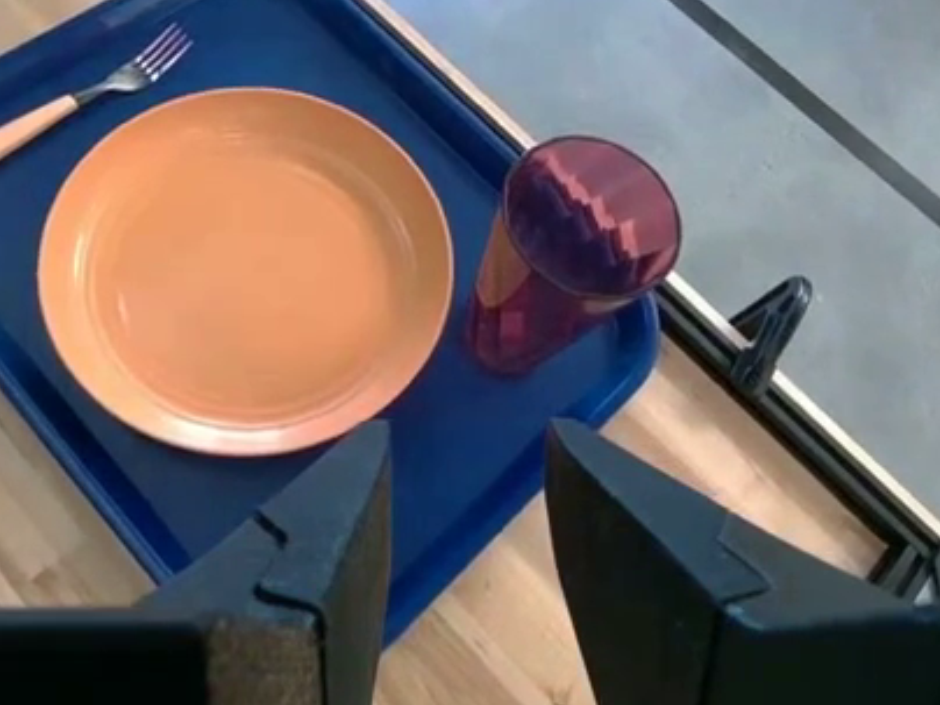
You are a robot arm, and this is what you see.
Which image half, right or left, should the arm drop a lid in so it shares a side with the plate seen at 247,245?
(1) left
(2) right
(1) left
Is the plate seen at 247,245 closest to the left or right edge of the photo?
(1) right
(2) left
(2) left
